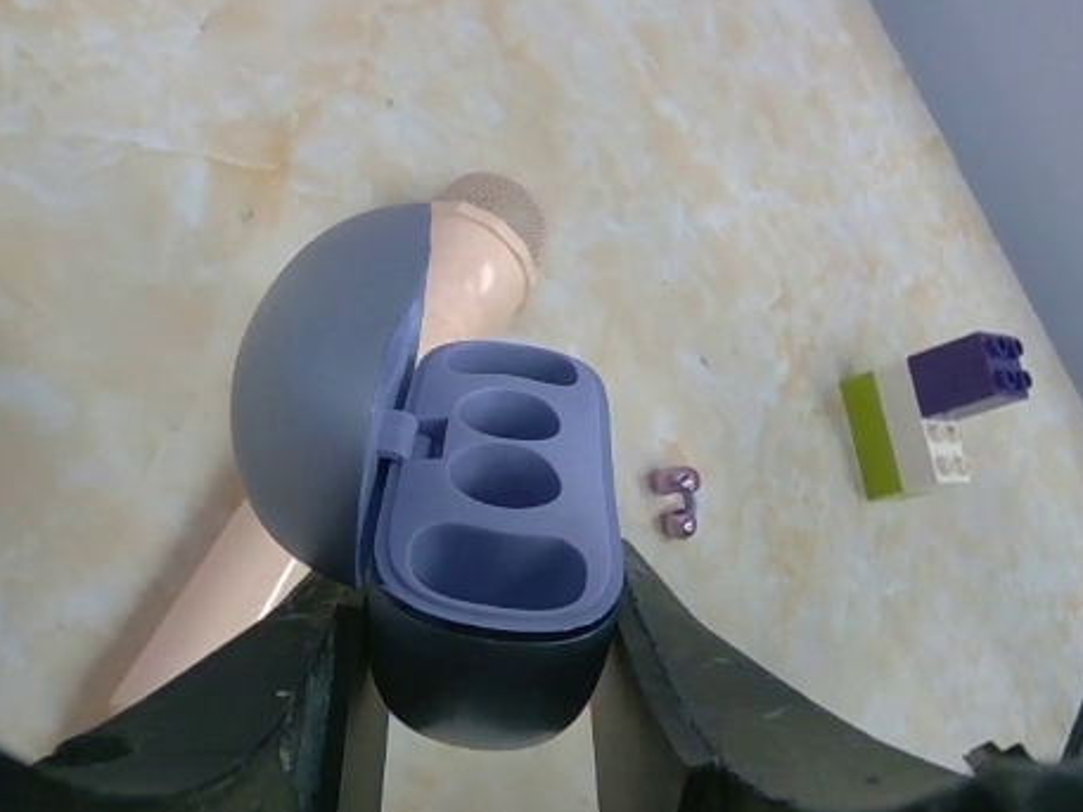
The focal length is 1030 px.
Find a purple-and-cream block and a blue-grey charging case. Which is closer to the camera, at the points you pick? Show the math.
Purple-and-cream block: at (968, 372), depth ≈ 47.8 cm
Blue-grey charging case: at (423, 467), depth ≈ 11.9 cm
Compare the depths: 11.9 < 47.8
Answer: blue-grey charging case
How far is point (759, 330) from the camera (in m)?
0.500
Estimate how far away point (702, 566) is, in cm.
42.3
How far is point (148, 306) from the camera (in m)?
0.302
